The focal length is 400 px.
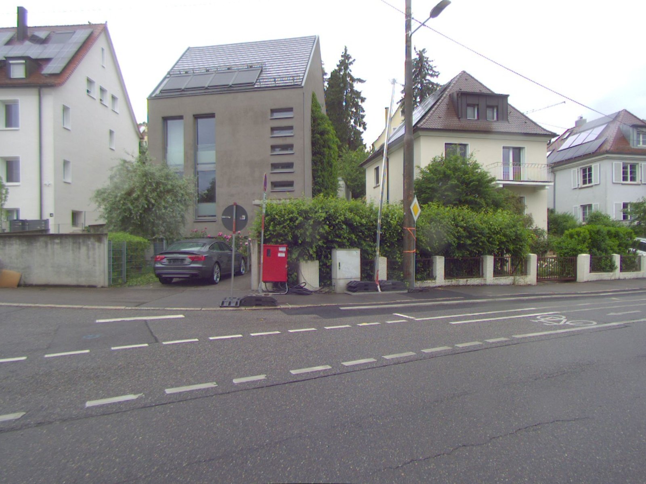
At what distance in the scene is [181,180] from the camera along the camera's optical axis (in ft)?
50.8

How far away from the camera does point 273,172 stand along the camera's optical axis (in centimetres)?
1852

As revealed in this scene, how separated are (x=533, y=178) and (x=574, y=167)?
1318cm

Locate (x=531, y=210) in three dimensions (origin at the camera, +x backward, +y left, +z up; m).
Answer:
(-25.57, -13.24, 1.92)

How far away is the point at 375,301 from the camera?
9.53 m

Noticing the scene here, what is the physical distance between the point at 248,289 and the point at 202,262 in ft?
6.40

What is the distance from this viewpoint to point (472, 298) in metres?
10.9

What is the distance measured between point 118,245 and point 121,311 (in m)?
5.30

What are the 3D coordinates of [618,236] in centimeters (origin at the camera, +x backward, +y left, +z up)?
(-1954, -1422, 23)

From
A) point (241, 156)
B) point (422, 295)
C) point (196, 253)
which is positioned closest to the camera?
point (422, 295)

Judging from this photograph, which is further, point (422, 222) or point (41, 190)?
point (41, 190)

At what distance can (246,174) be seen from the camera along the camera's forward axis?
18.7 m

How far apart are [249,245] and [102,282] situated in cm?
449

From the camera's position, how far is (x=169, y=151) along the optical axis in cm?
1943

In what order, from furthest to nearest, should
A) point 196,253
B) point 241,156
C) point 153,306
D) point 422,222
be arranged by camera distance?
1. point 241,156
2. point 422,222
3. point 196,253
4. point 153,306

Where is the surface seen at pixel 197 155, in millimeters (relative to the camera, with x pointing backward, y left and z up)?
(-19257, 6134, 4055)

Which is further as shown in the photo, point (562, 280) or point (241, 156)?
point (241, 156)

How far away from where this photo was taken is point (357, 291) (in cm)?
1101

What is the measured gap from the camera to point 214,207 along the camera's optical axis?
1888cm

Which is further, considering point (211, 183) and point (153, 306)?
point (211, 183)

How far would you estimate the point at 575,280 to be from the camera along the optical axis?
1696 centimetres

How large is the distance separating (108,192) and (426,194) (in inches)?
535

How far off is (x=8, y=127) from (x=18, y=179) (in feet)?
9.29
